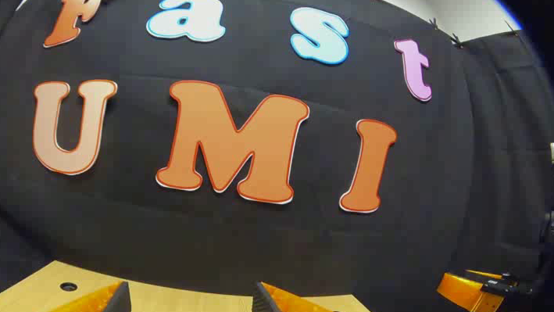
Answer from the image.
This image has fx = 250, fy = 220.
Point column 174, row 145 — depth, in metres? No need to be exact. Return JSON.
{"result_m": 0.41}
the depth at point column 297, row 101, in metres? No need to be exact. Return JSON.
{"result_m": 0.46}
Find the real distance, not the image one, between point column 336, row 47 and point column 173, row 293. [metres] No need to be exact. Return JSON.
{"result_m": 0.70}
